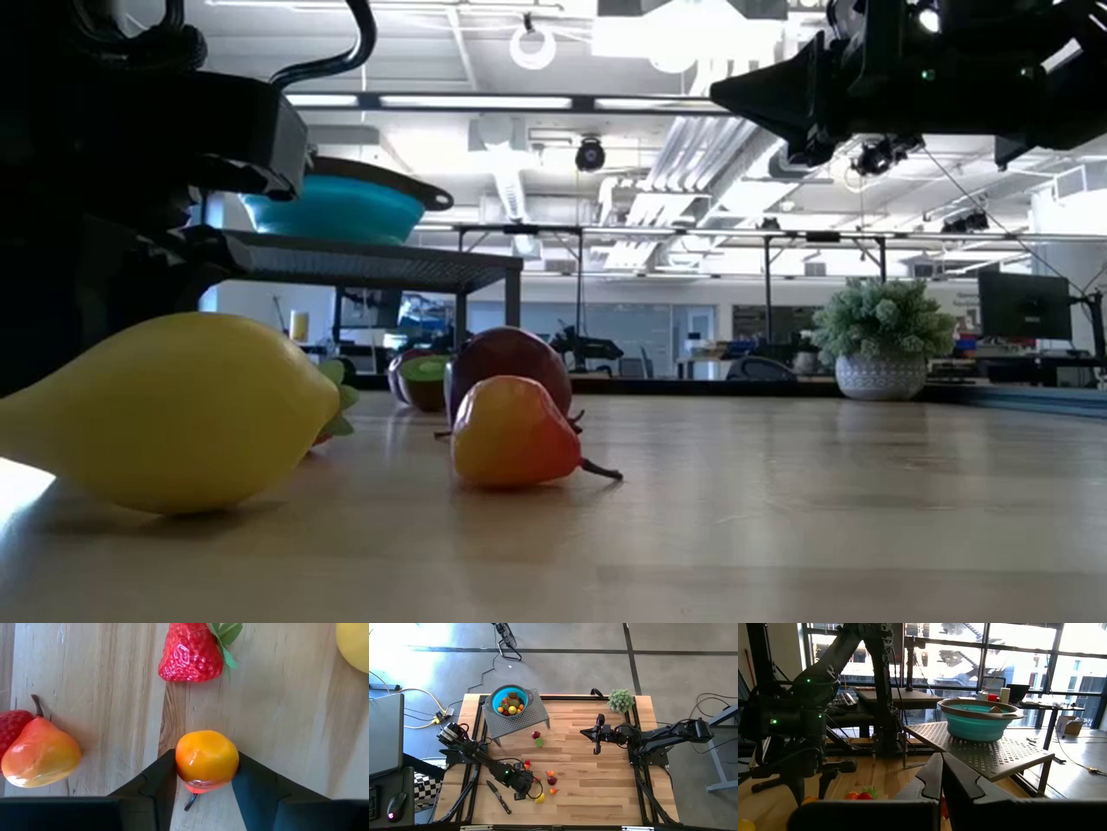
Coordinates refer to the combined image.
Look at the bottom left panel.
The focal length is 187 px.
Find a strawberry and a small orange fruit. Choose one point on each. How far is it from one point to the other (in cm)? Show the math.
Strawberry: at (191, 655), depth ~ 7.4 cm
Small orange fruit: at (206, 760), depth ~ 8.3 cm
Gap across the image ~ 4.4 cm
Depth gap = 8.3 - 7.4 = 0.9 cm
Total distance = sqrt(gap across the image**2 + depth gap**2) = sqrt(4.4**2 + 0.9**2) = 4.5 cm
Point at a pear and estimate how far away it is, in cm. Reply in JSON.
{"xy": [37, 754], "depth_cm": 8.0}
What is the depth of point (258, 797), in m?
0.07
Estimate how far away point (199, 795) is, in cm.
10.9
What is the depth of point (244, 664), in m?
0.10
